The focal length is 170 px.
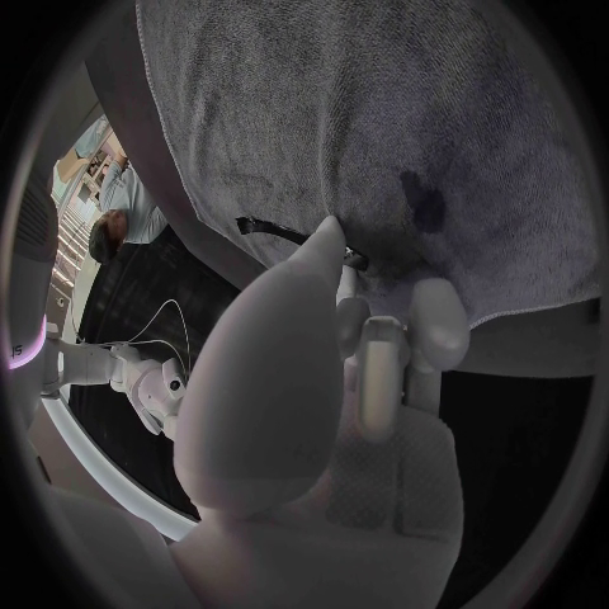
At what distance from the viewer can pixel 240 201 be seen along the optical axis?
0.145 m

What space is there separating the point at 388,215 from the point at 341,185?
29 mm

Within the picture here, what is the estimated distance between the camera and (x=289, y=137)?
0.074 m

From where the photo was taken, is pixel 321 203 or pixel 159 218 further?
pixel 159 218

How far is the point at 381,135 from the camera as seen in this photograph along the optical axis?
2.09 inches

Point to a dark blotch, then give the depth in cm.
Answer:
(423, 204), 6.5 cm

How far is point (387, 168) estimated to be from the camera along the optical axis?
0.063 metres

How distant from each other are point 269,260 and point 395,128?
7.84 inches

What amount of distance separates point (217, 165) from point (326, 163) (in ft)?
0.326

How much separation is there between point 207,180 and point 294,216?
100 millimetres

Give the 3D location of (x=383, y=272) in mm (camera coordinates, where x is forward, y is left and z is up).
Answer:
(123, -59, 20)

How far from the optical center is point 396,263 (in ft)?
0.353

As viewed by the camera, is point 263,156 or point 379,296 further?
point 379,296

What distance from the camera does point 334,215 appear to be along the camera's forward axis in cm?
10.6

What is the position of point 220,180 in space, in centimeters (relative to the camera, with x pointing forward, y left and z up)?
(13.1, 8.0, 9.1)

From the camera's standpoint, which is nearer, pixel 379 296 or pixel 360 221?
pixel 360 221

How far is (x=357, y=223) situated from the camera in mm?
101

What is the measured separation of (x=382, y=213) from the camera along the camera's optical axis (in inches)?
3.33
